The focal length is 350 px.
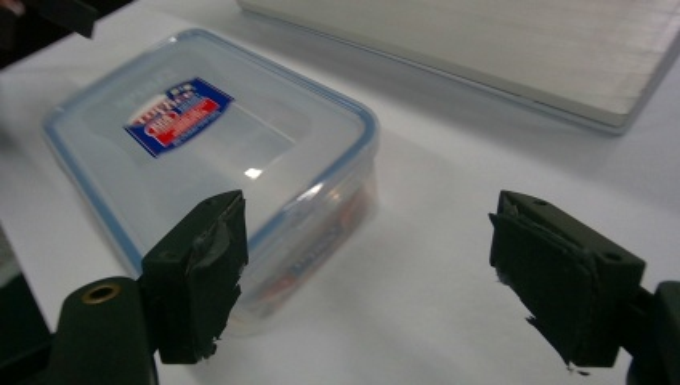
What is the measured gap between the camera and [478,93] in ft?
0.83

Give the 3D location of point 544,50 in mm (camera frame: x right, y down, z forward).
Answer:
(146, -101, 247)

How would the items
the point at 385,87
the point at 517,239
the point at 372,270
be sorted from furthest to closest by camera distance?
the point at 385,87, the point at 372,270, the point at 517,239

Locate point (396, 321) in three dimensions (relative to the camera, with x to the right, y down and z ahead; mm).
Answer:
(29, 65, 175)

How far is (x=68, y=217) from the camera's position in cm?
25.7

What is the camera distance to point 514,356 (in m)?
0.16

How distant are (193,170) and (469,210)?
15.1 cm

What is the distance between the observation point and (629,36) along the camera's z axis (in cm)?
24.0

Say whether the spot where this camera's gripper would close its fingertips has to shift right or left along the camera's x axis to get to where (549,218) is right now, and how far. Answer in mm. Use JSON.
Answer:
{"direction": "right", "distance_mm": 39}

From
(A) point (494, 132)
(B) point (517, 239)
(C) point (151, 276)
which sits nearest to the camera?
(C) point (151, 276)

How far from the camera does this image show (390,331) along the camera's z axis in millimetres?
173

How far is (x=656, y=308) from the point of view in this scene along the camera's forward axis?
2.41 inches

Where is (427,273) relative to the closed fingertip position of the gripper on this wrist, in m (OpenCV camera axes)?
(0.038, 0.037, 0.074)

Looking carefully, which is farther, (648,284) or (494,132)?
(494,132)

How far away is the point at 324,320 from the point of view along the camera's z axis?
0.18 meters

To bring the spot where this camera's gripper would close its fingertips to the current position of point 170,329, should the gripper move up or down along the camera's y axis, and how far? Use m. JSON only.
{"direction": "down", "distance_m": 0.021}

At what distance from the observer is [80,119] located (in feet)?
0.69

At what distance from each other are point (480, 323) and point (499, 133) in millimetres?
126

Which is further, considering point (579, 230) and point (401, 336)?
point (401, 336)

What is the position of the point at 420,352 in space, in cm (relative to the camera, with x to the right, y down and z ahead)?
(3.9, 7.6, 16.5)

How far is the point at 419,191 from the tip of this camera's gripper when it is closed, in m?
0.11

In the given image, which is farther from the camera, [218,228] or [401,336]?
[401,336]

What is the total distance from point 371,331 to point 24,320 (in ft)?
0.69

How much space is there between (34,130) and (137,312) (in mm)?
378

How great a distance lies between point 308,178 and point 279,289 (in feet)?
0.26

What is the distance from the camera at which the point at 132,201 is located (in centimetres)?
16.1

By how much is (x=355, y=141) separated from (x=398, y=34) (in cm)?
18.0
